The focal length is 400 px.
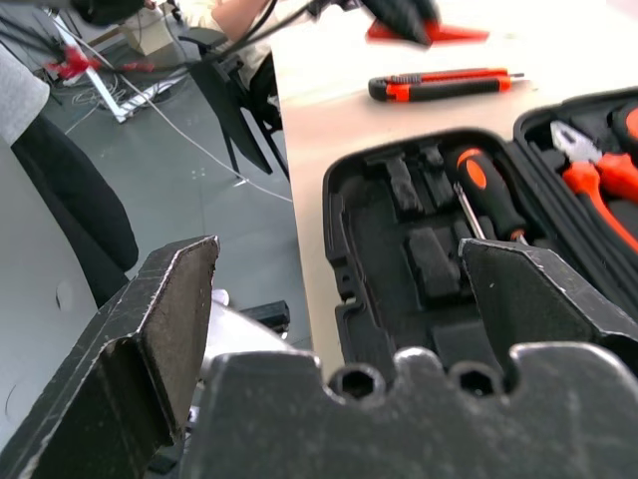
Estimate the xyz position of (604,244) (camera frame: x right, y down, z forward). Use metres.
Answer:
(0.163, 0.006, 0.220)

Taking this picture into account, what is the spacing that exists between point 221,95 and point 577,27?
0.796 metres

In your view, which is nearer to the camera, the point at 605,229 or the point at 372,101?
the point at 605,229

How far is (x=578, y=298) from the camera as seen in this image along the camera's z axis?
2.51 inches

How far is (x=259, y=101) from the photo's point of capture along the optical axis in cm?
106.5

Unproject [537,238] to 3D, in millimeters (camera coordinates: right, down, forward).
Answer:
(138, 2, 243)

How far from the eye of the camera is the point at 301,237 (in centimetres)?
31.5

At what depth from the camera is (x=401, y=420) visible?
1.71 inches

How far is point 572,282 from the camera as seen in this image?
0.068 m

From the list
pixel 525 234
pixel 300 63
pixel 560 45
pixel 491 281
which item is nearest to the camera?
pixel 491 281

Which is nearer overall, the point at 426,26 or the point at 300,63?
the point at 426,26

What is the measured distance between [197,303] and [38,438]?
1.51 inches

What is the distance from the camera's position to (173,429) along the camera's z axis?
0.224 ft

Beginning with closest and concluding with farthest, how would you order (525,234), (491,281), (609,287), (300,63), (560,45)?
(491,281)
(609,287)
(525,234)
(560,45)
(300,63)

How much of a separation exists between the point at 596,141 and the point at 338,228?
195 mm

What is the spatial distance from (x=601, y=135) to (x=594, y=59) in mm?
152

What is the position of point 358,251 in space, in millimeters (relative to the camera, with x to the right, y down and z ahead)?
(31, 12, 281)

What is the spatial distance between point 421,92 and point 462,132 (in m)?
0.103

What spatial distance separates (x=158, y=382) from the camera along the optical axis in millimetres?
64

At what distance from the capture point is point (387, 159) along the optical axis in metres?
0.315

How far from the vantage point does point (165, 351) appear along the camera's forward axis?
6.6 cm

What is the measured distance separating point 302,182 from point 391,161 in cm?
8.5

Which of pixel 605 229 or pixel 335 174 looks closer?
pixel 605 229
